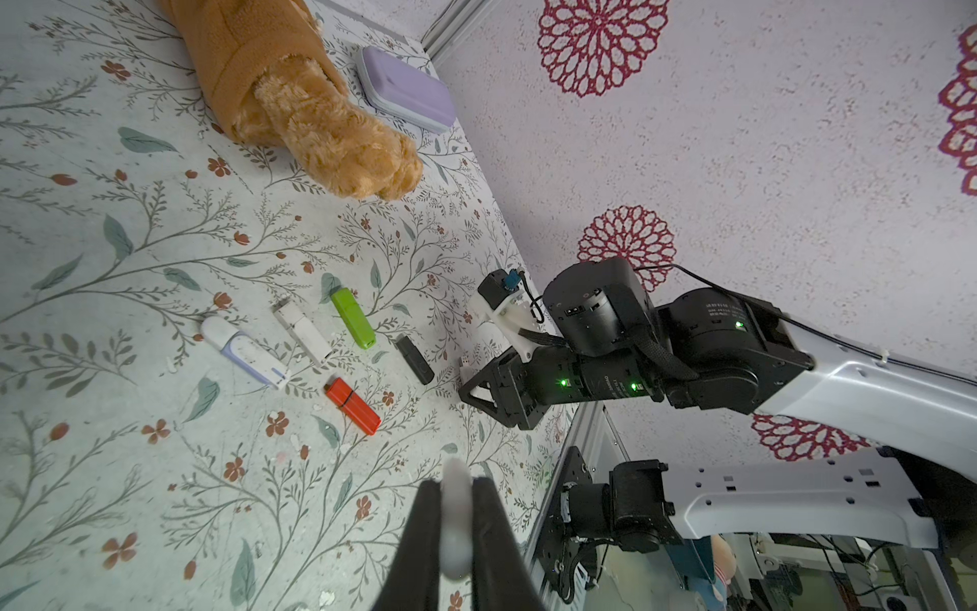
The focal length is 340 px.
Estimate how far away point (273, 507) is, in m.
0.240
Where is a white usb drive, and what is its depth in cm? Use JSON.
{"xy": [296, 323], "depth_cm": 29.1}
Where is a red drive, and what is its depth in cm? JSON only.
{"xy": [341, 393], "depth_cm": 30.0}
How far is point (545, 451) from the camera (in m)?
0.531
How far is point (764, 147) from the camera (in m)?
0.545
